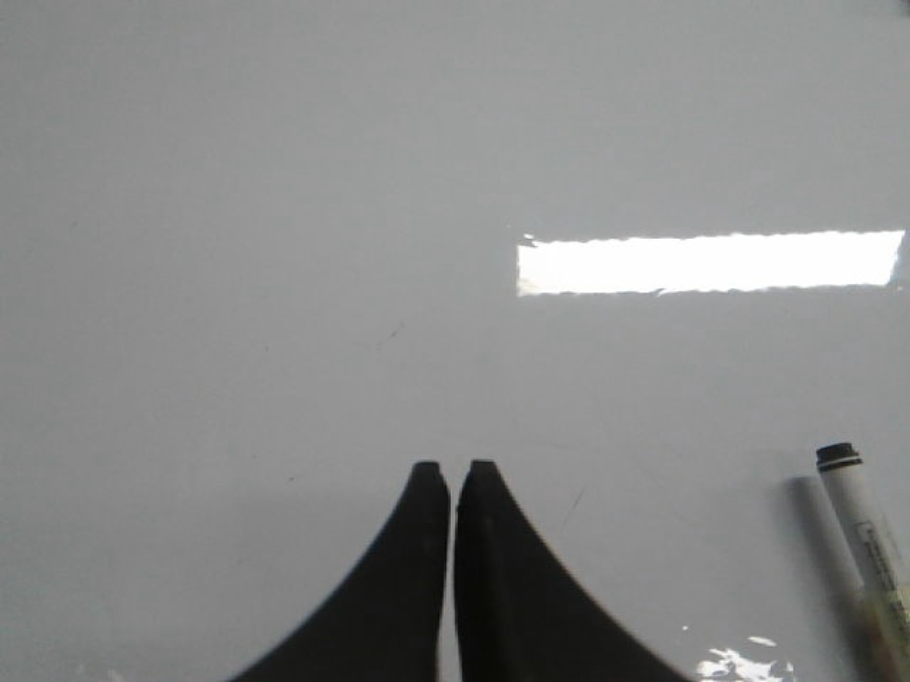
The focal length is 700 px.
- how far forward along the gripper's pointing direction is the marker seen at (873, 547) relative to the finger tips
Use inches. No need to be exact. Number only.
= 4
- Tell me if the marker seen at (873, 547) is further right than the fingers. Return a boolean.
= true
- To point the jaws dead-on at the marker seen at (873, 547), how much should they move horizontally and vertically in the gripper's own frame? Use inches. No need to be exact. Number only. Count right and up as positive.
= (6, -4)
